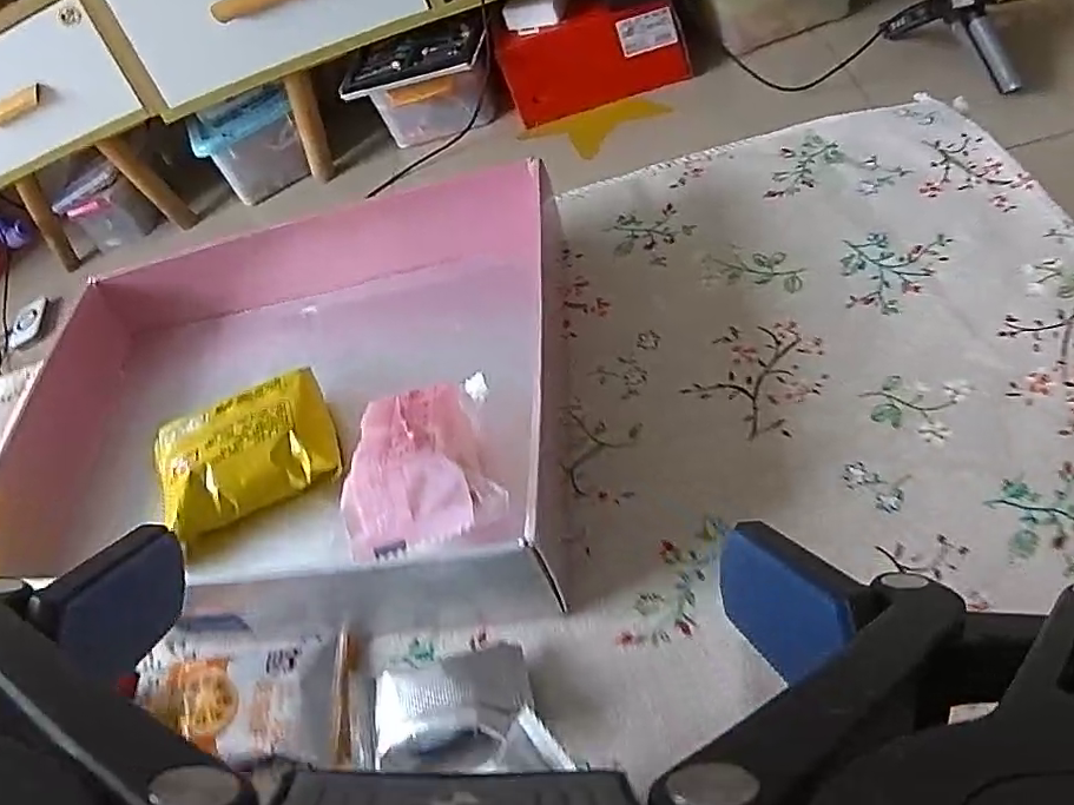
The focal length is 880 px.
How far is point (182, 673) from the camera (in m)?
0.279
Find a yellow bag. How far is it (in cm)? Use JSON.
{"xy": [258, 444], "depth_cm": 32.8}
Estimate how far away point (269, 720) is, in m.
0.255
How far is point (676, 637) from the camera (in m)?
0.245
